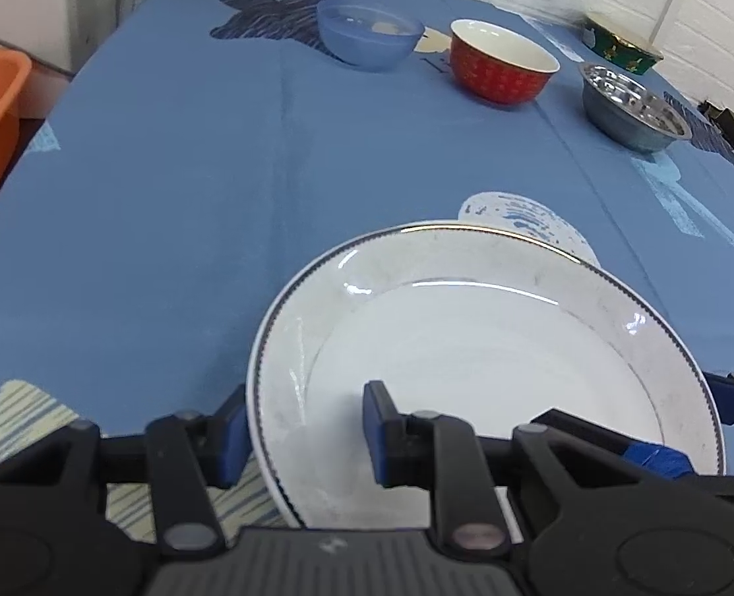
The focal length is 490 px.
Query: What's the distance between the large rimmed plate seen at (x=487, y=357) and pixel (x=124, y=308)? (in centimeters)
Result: around 16.1 cm
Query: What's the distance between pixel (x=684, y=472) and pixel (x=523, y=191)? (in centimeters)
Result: around 27.0 cm
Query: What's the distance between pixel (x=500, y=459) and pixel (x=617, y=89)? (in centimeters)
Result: around 54.2 cm
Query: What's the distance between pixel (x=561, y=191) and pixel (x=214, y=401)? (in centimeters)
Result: around 29.9 cm
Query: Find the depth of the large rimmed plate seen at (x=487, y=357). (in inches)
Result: around 7.6 in
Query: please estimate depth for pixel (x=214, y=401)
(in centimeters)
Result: around 19.2 cm
